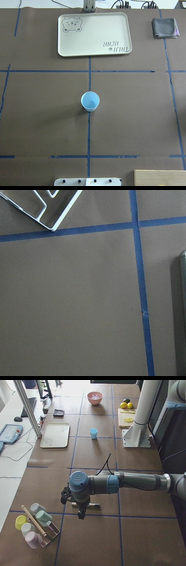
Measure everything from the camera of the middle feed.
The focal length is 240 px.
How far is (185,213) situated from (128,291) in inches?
5.70

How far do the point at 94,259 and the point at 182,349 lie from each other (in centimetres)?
19.0

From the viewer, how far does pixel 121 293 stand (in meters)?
0.360

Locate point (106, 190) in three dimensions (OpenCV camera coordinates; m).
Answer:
(0.021, -0.137, 0.363)

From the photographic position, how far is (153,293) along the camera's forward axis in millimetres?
357

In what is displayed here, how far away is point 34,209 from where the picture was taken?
0.369 m

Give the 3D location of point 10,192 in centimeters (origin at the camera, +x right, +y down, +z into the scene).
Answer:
(-12.0, -13.2, 37.2)

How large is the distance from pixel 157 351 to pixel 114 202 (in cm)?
23.3

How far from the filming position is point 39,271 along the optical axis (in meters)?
0.370

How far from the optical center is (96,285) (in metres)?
0.363

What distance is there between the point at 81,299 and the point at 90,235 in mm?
96

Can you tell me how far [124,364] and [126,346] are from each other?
27 mm

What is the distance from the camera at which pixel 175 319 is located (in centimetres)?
35.4

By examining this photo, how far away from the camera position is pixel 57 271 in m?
0.368

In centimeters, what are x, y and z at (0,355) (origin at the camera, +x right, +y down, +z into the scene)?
(-13.7, 10.9, 37.3)

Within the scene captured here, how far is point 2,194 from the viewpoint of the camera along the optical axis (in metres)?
0.370

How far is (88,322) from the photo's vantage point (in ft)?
1.193

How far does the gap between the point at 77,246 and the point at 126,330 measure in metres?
0.146
